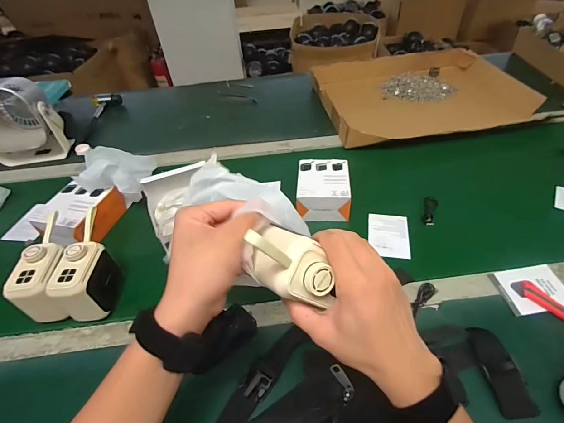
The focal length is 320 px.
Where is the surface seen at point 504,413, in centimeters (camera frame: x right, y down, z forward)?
(25.7, 23.3, 35.2)

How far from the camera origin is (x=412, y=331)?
0.846 ft

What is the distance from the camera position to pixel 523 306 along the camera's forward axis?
1.447 ft

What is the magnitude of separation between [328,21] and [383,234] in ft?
6.569

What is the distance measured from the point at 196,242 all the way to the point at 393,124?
66.2 centimetres

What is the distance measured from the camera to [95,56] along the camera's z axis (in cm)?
204.7

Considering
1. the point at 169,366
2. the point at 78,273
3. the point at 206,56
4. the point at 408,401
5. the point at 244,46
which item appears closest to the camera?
the point at 408,401

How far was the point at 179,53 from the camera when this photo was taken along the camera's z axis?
2306mm

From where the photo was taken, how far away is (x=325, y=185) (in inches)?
23.04

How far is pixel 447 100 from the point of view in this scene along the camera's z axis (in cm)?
88.6

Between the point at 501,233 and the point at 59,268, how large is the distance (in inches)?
28.07

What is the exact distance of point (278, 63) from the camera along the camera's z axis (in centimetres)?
230.4

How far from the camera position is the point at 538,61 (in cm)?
99.4

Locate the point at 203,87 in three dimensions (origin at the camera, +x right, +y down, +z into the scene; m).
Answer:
(-0.262, -0.420, 1.083)

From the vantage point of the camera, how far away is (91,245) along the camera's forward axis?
0.484m

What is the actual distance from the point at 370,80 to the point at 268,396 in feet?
3.087

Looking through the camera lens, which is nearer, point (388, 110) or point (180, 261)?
point (180, 261)

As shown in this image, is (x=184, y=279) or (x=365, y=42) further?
(x=365, y=42)

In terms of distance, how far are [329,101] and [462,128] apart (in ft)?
1.105

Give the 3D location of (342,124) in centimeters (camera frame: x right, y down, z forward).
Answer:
(14.9, -21.1, 75.7)

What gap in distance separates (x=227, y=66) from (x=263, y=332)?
238.0cm

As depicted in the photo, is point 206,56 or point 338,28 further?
point 206,56

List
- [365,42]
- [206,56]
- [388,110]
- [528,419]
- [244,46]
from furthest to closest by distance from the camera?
[244,46], [206,56], [365,42], [388,110], [528,419]
